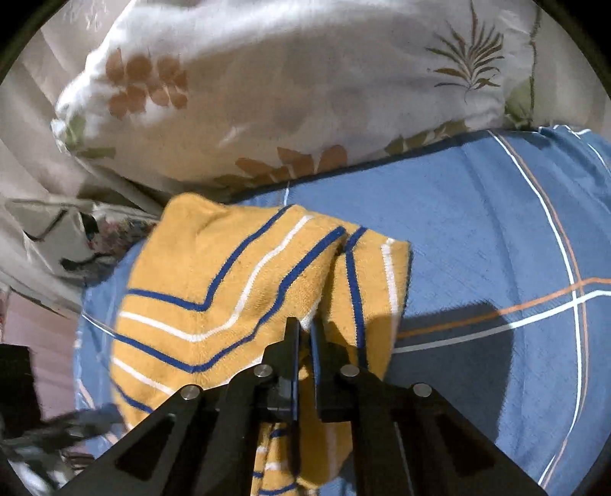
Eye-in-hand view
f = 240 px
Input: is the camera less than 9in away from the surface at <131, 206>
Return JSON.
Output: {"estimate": false}
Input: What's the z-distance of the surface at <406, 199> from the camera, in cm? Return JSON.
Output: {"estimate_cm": 15.9}
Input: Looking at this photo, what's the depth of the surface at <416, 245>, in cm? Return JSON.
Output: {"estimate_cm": 14.2}
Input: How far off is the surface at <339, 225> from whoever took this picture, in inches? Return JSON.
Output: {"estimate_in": 5.6}
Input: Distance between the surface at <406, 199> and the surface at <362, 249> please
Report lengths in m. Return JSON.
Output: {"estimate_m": 0.062}
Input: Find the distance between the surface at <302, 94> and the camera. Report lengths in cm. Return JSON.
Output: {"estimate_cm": 12.9}
